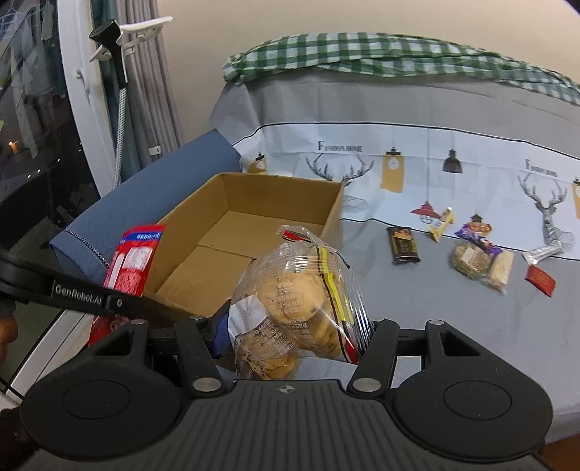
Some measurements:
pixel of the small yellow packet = (442, 219)
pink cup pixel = not visible
